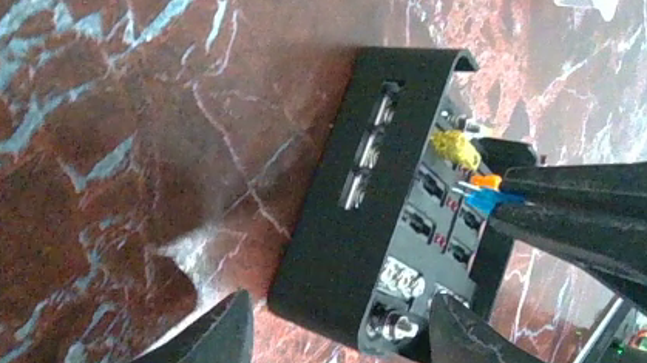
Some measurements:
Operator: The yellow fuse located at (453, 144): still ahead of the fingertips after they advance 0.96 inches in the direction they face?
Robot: Yep.
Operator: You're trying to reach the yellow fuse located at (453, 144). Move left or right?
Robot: right
